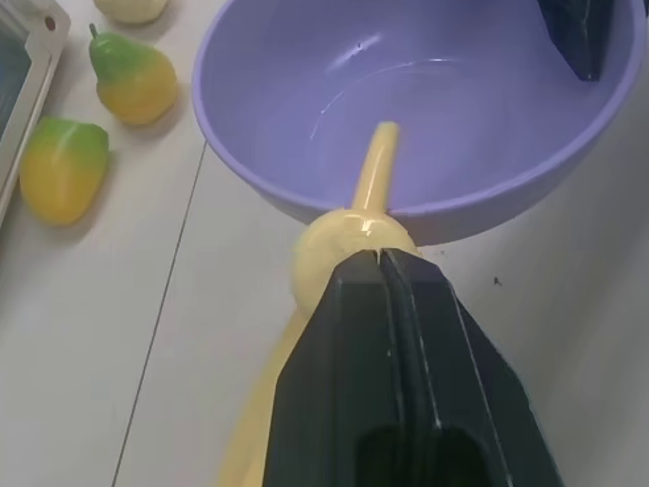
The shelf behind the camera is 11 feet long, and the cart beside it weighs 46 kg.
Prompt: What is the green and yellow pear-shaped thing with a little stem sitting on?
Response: A pale, whitish surface

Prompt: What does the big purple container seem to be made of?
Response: It looks like it is made of smooth, shiny plastic.

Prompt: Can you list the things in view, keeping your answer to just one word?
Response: Bowl

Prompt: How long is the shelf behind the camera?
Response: The shelf is 11 feet long.

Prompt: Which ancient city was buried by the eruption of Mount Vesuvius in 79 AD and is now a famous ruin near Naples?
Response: Pompeii

Prompt: From this vantage point, how far off is the bowl @ (437, 99)? Use centimeters. A rough figure will do.
Response: 20 cm

